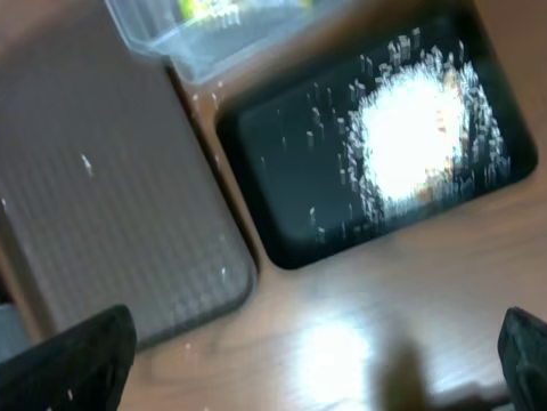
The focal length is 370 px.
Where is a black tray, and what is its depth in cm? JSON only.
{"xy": [304, 200], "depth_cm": 40.3}
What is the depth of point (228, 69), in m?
0.410
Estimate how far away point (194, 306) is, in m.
0.433
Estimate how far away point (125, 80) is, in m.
0.433
